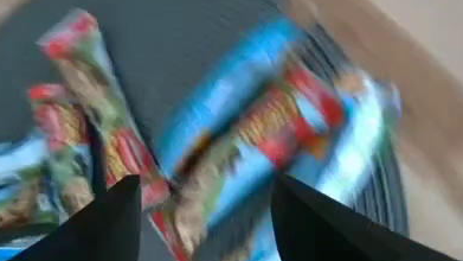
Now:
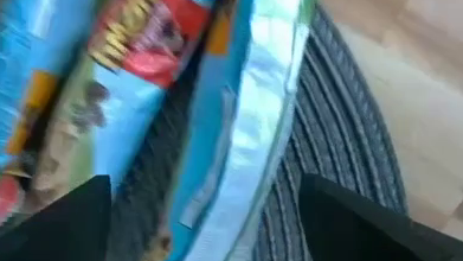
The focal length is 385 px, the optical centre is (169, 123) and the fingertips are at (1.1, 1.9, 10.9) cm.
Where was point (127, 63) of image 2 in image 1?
[259, 145]
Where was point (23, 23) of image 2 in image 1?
[204, 99]
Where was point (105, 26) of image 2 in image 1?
[251, 118]
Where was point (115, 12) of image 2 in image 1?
[260, 112]
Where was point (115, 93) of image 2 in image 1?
[247, 160]
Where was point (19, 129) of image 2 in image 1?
[182, 159]
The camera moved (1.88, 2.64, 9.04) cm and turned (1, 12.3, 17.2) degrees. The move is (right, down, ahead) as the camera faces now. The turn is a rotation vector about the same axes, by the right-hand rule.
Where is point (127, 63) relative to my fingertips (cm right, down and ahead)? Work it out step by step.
Match in image 1: (259, 145)
Lens distortion: small
With the camera's turn undone = (259, 145) rotated by (-1, -12.3, -17.2) degrees = (179, 136)
Shift in y = 136 − 63 = 73 px
Pixels from centre = 136 − 123 = 13 px
Depth = (focal length × move down − pixels from centre × move ahead) / shift = (385 × 2.64 − 13 × 9.04) / 73 = (1016.4 − 117.52) / 73 = 898.88 / 73 = 12.3 cm
Right of the camera = (x − centre x) × depth / focal length = (127 − 169) × 12.3 / 385 = -1.3 cm
Down from the camera = (y − centre y) × depth / focal length = (63 − 123) × 12.3 / 385 = -1.9 cm
From the fingertips = (right, down, depth) − fingertips = (-1.3, -1.9, 12.3) − (1.1, 1.9, 10.9) = (-2.4, -3.8, 1.4) cm
Between the fingers? no
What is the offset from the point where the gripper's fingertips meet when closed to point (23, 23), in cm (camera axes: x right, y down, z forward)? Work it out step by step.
Match in image 1: (204, 99)
Lens distortion: small
With the camera's turn undone = (204, 99) rotated by (-1, -12.3, -17.2) degrees = (115, 109)
Shift in x = 115 − 23 = 92 px
Pixels from centre = 115 − 169 = -54 px
Depth = (focal length × move right − pixels from centre × move ahead) / shift = (385 × 1.88 − (-54) × 9.04) / 92 = (723.8 − (-488.16)) / 92 = 1211.96 / 92 = 13.2 cm
Right of the camera = (x − centre x) × depth / focal length = (23 − 169) × 13.2 / 385 = -5.0 cm
Down from the camera = (y − centre y) × depth / focal length = (23 − 123) × 13.2 / 385 = -3.4 cm
From the fingertips = (right, down, depth) − fingertips = (-5.0, -3.4, 13.2) − (1.1, 1.9, 10.9) = (-6.1, -5.3, 2.3) cm
Between the fingers? no
